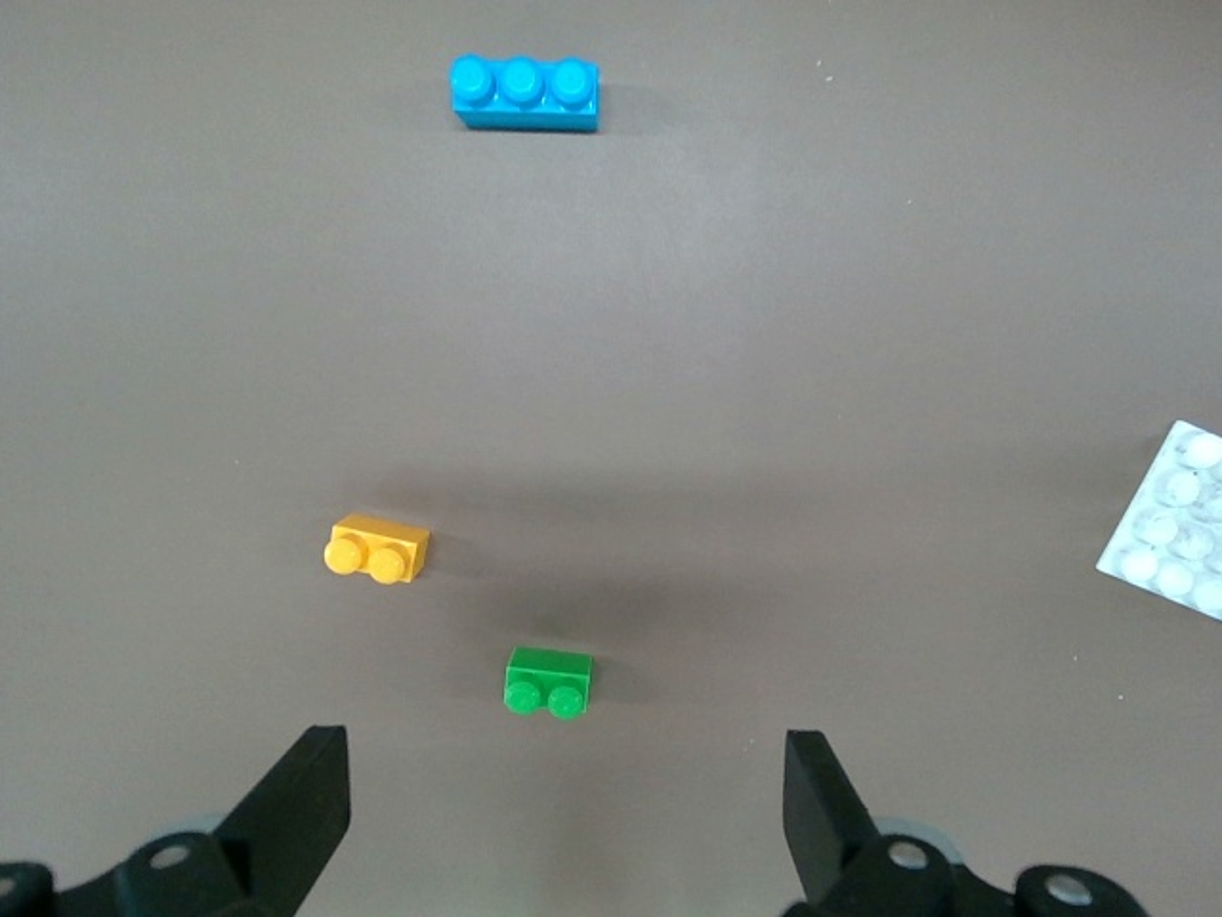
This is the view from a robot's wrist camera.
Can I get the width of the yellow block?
Approximately 6.5 centimetres.
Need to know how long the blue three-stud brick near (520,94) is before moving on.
Approximately 9.1 centimetres.
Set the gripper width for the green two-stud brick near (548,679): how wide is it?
Approximately 6.1 centimetres.
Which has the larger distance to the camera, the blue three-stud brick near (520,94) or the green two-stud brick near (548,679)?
The green two-stud brick.
